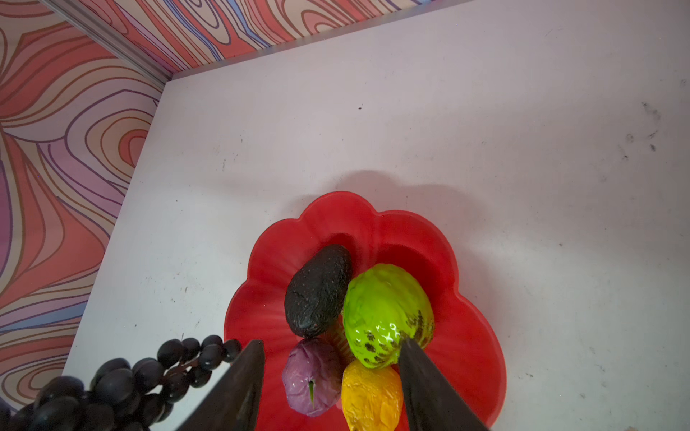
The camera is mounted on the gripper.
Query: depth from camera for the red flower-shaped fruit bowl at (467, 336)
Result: 0.180 m
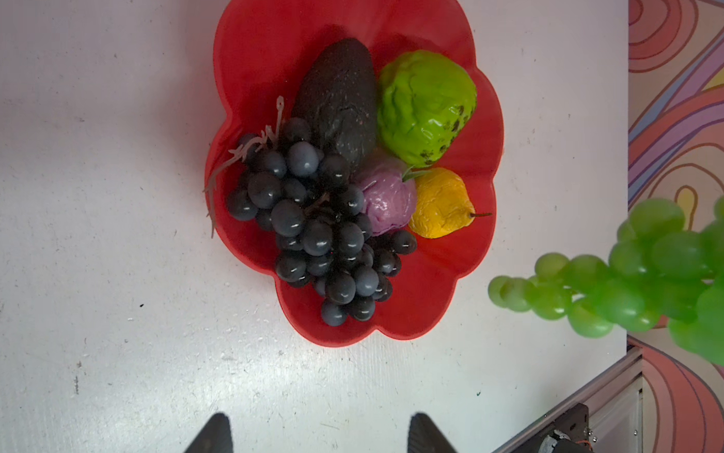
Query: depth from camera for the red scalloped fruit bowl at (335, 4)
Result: 0.242 m
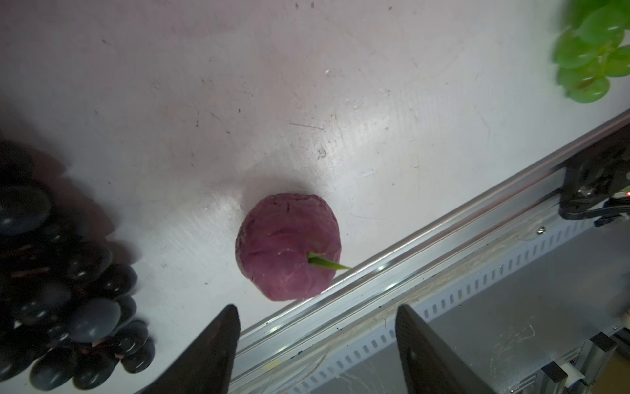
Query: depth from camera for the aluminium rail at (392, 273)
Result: 0.207 m
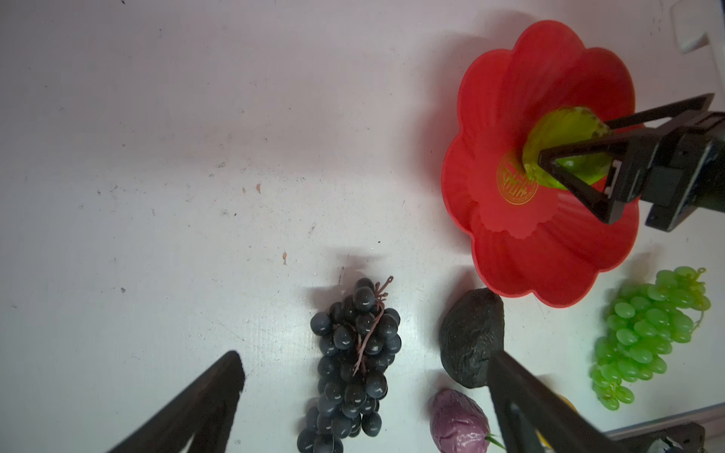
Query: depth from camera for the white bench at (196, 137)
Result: 0.214 m
